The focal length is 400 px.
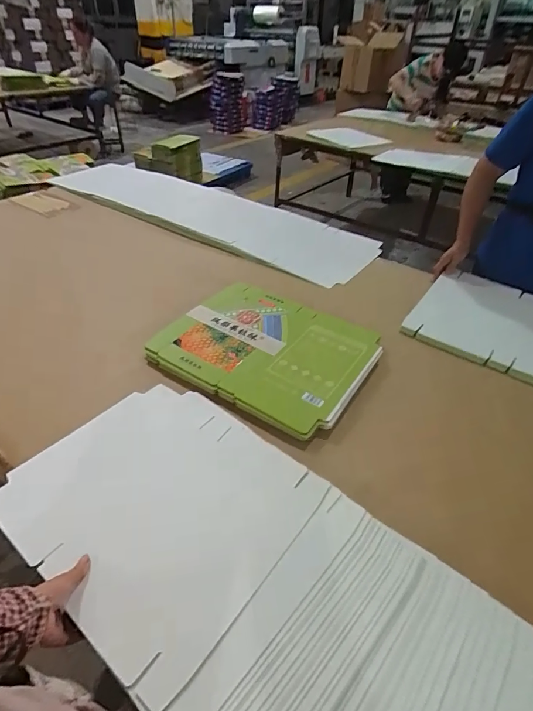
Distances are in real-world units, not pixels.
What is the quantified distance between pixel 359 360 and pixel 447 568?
0.480 meters

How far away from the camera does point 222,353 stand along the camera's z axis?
3.179 ft

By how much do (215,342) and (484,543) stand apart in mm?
678

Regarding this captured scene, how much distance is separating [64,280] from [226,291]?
0.633 meters

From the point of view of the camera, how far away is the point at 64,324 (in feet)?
4.827

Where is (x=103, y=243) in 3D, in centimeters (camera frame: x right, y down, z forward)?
(-63.7, -43.7, 157.7)

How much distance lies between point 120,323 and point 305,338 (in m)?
0.766

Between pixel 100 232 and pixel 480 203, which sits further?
pixel 100 232

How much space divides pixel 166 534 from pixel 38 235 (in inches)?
57.22

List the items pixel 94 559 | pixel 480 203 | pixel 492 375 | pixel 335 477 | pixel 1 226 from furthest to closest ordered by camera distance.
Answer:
pixel 1 226 → pixel 480 203 → pixel 492 375 → pixel 335 477 → pixel 94 559

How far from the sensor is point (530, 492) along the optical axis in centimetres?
66.7

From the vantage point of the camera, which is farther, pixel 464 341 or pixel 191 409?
pixel 464 341

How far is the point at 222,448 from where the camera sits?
0.769 m

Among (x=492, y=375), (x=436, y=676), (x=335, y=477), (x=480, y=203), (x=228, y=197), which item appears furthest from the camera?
(x=228, y=197)

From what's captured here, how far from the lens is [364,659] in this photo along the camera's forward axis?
0.509 m

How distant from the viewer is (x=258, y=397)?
86.5 centimetres

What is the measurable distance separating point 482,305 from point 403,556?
3.118 feet

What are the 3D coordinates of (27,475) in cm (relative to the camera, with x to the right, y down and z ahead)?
(-43.4, 21.8, 73.0)

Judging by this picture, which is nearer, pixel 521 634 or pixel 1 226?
pixel 521 634

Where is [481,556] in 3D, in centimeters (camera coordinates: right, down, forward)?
(33.8, 31.7, 63.4)

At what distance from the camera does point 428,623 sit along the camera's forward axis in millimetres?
539

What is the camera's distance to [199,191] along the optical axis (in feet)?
6.418

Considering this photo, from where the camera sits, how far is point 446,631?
0.534 metres
